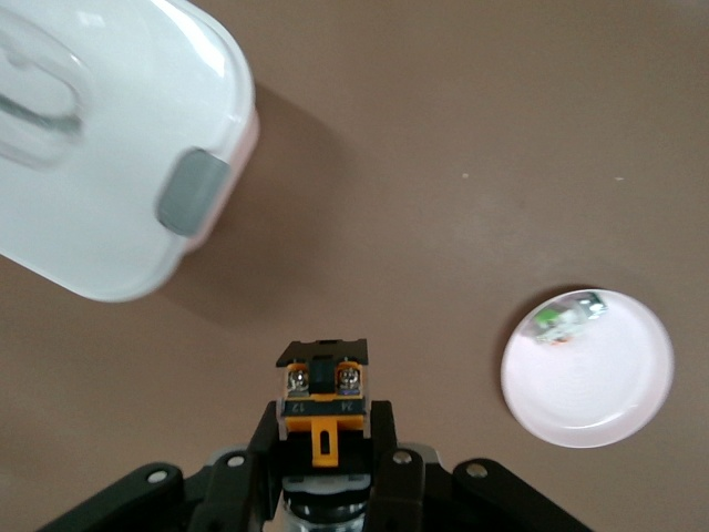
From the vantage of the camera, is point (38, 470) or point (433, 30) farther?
point (38, 470)

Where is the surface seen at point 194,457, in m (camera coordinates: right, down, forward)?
(-0.197, 0.229, 0.515)

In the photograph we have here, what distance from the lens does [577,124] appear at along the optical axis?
0.455 meters

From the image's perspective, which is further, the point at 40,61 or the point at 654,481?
the point at 654,481

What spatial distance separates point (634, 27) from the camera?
0.441 metres

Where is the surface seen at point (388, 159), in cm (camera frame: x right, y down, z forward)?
(3.4, -11.8, 46.4)

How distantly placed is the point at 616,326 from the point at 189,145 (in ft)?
1.543

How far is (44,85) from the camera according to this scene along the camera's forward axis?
0.315m

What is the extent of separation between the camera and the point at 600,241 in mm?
471

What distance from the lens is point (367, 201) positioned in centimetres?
47.1

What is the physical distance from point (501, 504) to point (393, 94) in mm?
432

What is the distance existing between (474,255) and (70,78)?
399 mm

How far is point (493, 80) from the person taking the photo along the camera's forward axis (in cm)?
45.1

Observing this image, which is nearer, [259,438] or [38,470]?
[259,438]

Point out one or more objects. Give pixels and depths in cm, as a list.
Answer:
- orange switch [321,391]: 12.5 cm

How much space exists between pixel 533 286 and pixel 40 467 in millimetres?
629

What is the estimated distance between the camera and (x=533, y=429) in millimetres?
487

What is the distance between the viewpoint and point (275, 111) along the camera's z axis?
0.460m
